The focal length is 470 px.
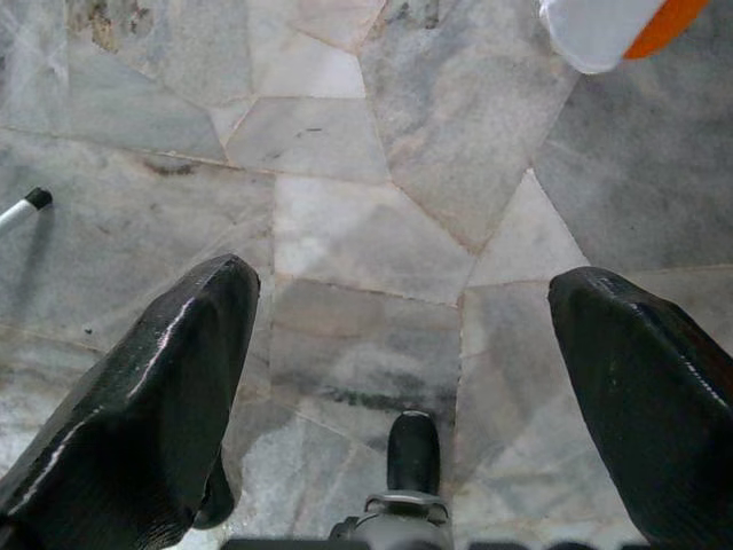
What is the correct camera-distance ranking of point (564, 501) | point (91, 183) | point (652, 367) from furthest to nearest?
point (91, 183)
point (564, 501)
point (652, 367)

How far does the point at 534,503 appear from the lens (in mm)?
624

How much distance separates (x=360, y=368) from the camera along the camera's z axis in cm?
66.3

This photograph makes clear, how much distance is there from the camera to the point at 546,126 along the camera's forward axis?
67.6 cm

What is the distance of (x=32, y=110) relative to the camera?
0.771 meters

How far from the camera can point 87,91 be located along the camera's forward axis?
76.3 centimetres

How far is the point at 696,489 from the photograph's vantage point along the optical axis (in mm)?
63

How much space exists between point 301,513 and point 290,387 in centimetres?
17.2

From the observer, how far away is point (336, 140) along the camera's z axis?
70.6cm

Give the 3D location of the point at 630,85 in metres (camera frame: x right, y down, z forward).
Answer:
(0.382, -0.270, 0.670)

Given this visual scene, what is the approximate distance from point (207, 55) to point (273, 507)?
696 mm

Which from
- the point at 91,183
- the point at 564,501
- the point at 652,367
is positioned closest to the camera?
the point at 652,367

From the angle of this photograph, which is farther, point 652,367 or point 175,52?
point 175,52

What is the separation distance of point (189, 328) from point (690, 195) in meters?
0.756

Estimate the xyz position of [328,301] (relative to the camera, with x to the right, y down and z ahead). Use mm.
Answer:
(-56, 44, 679)

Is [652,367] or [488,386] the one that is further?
[488,386]

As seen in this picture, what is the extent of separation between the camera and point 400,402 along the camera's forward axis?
25.67 inches

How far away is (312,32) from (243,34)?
11.3 cm

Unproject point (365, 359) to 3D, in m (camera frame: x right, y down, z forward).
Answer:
(-0.001, 0.125, 0.664)

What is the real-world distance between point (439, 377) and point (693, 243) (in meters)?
0.396

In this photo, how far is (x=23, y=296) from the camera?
73.1 cm
